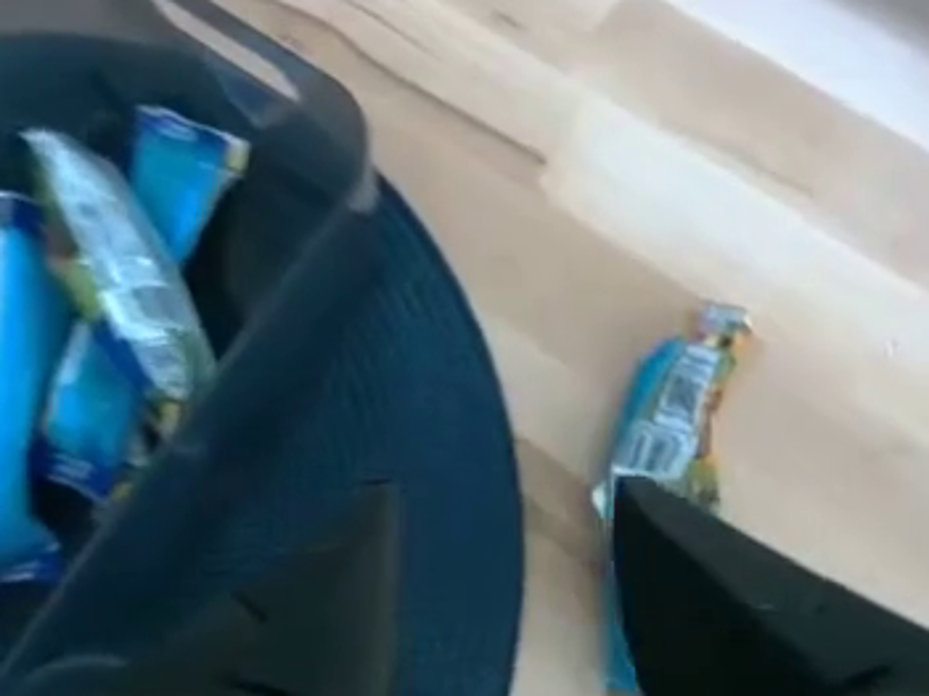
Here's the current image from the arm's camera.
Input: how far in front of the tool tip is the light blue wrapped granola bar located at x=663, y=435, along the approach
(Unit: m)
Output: About 0.144 m.
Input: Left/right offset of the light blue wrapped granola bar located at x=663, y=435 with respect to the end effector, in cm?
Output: Right: 5.7 cm.
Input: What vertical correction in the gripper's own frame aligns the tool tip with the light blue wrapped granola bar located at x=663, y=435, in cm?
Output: Down: 5.4 cm.
